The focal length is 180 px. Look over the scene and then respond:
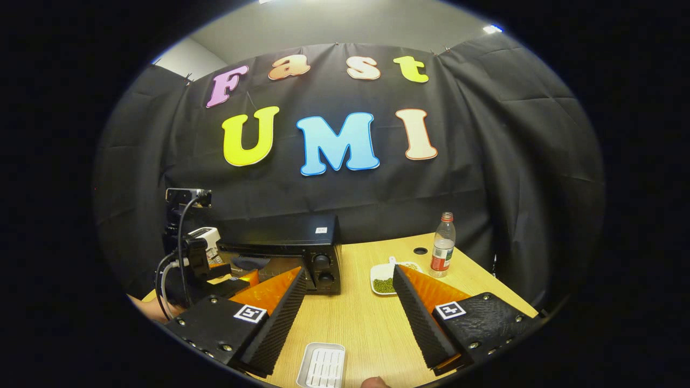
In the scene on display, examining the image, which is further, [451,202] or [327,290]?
[451,202]

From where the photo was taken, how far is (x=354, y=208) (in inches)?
28.70

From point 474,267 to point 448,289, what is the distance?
1.587 feet

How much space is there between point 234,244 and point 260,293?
35.3 cm

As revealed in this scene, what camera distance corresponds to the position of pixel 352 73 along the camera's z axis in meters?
0.682

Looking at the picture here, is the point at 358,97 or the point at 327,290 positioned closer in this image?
the point at 327,290

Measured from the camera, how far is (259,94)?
2.178ft

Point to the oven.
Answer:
(285, 242)

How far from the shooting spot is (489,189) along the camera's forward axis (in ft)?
2.131

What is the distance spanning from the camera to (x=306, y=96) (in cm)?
67.9

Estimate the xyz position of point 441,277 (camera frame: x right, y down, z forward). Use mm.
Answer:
(275, 261, 398)

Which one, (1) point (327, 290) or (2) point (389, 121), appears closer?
(1) point (327, 290)

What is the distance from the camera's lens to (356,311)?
324 millimetres

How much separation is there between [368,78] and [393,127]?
35.5 centimetres

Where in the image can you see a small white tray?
(322, 367)

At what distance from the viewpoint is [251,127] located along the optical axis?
68.4cm

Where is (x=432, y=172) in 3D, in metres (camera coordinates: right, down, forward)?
(0.391, -0.130, 0.715)

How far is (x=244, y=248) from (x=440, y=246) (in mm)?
497

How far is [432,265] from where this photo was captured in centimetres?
42.3
